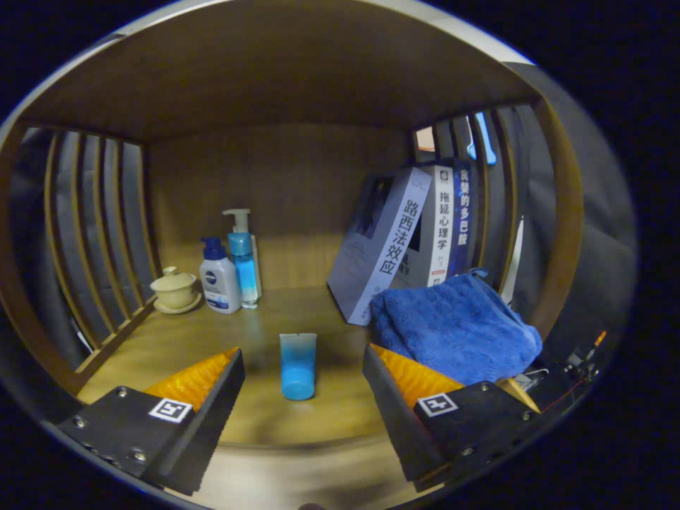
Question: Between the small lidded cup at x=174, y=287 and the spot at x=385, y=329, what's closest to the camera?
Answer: The spot at x=385, y=329.

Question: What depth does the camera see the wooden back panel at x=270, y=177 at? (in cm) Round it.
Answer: 38 centimetres.

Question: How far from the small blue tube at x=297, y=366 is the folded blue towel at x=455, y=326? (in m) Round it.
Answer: 0.17 metres.

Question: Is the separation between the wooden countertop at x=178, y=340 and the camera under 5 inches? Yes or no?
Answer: No.

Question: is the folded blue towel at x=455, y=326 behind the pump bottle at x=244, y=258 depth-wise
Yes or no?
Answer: No.

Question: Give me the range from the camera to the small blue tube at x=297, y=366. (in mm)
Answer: 192 millimetres.

